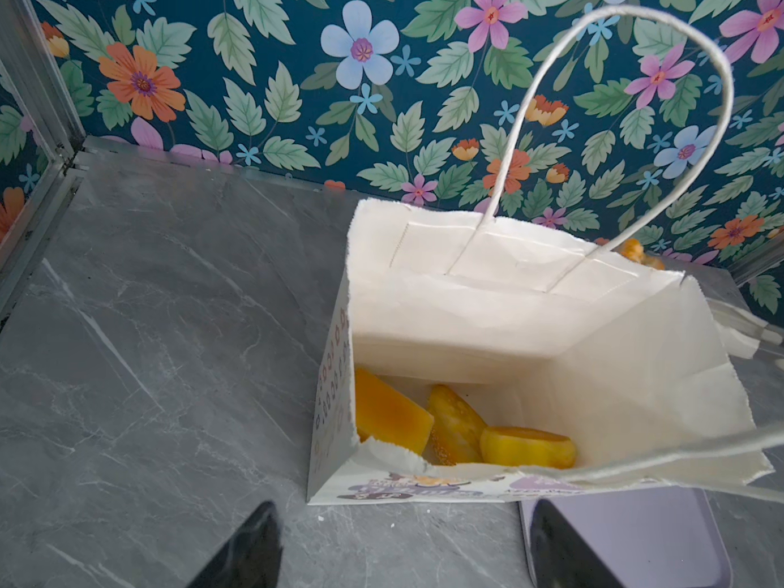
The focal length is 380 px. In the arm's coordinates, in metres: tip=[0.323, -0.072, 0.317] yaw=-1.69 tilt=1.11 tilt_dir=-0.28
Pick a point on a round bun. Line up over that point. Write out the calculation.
Round bun: at (527, 448)
Spot straight below the gripper: (301, 576)
Gap right in the image ~ 0.160 m
Gap up in the image ~ 0.077 m
Image right, in the arm's axes = (cos(yaw), sin(yaw)) = (cos(-1.69), sin(-1.69)) = (-0.119, -0.993)
Image up, in the arm's axes = (-sin(yaw), cos(yaw)) = (0.993, -0.119)
Move = gap right * image right + gap up * image up = 0.160 * (-0.119, -0.993) + 0.077 * (0.993, -0.119) = (0.057, -0.168) m
New position = tip + move = (0.323, -0.072) + (0.057, -0.168) = (0.380, -0.240) m
Length of the move = sqrt(0.057**2 + (-0.168)**2) = 0.177 m
Lined up already (within 0.02 m)? 0.177 >= 0.02, so no
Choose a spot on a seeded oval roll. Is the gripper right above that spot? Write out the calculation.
Seeded oval roll: at (455, 423)
Spot straight below the gripper: (301, 576)
Gap right in the image ~ 0.127 m
Gap up in the image ~ 0.116 m
Image right, in the arm's axes = (cos(yaw), sin(yaw)) = (cos(-1.69), sin(-1.69)) = (-0.119, -0.993)
Image up, in the arm's axes = (-sin(yaw), cos(yaw)) = (0.993, -0.119)
Move = gap right * image right + gap up * image up = 0.127 * (-0.119, -0.993) + 0.116 * (0.993, -0.119) = (0.100, -0.140) m
New position = tip + move = (0.323, -0.072) + (0.100, -0.140) = (0.423, -0.212) m
Length of the move = sqrt(0.100**2 + (-0.140)**2) = 0.172 m
Lined up (within 0.02 m)? 0.172 >= 0.02, so no
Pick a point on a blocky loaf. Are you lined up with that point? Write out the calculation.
Blocky loaf: at (390, 416)
Spot straight below the gripper: (301, 576)
Gap right in the image ~ 0.055 m
Gap up in the image ~ 0.109 m
Image right, in the arm's axes = (cos(yaw), sin(yaw)) = (cos(-1.69), sin(-1.69)) = (-0.119, -0.993)
Image up, in the arm's axes = (-sin(yaw), cos(yaw)) = (0.993, -0.119)
Move = gap right * image right + gap up * image up = 0.055 * (-0.119, -0.993) + 0.109 * (0.993, -0.119) = (0.102, -0.068) m
New position = tip + move = (0.323, -0.072) + (0.102, -0.068) = (0.425, -0.140) m
Length of the move = sqrt(0.102**2 + (-0.068)**2) = 0.123 m
Lined up (within 0.02 m)? 0.123 >= 0.02, so no
